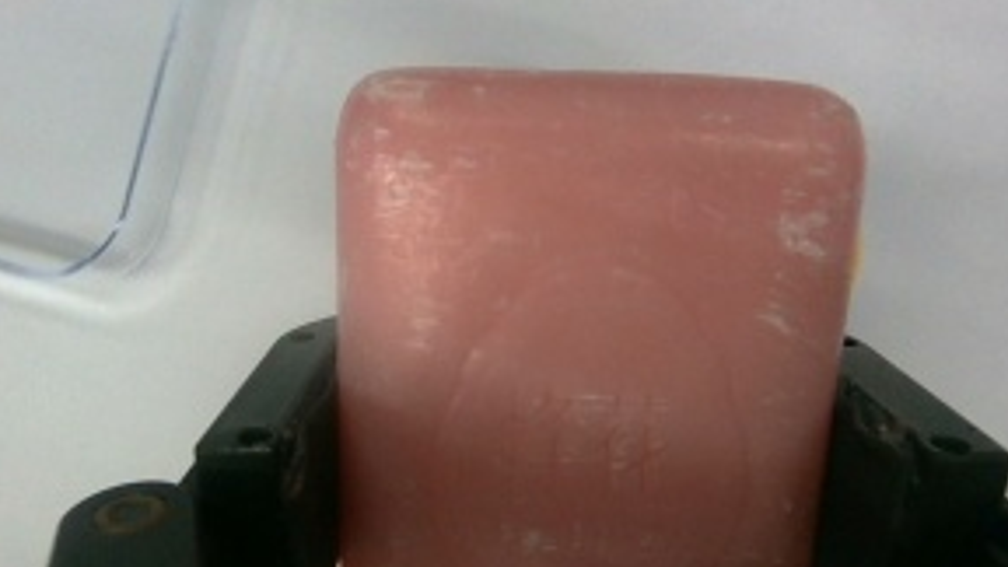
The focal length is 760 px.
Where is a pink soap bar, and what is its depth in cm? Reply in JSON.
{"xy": [603, 218], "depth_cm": 6.4}
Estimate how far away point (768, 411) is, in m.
0.07
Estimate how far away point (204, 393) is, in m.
0.22
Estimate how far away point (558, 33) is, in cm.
20.6
